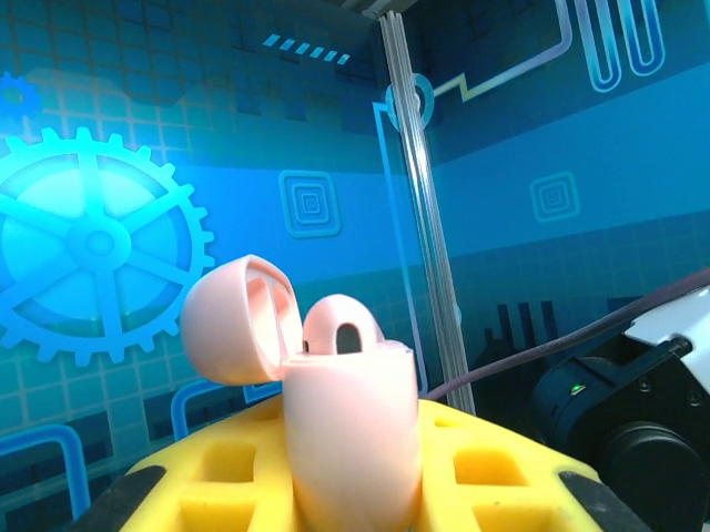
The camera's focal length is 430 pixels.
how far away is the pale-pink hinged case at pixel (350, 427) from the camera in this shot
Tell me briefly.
I'd estimate 6.3 centimeters.
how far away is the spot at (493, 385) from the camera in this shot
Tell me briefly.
I'd estimate 84.9 centimeters.
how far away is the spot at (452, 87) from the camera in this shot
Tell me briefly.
I'd estimate 83.9 centimeters.
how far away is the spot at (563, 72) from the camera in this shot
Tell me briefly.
I'd estimate 68.8 centimeters.
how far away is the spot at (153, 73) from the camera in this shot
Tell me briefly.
I'd estimate 59.6 centimeters.
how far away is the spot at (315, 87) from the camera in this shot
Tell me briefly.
I'd estimate 78.4 centimeters.
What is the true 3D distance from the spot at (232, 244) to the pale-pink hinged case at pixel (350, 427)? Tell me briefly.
roughly 60.3 centimeters
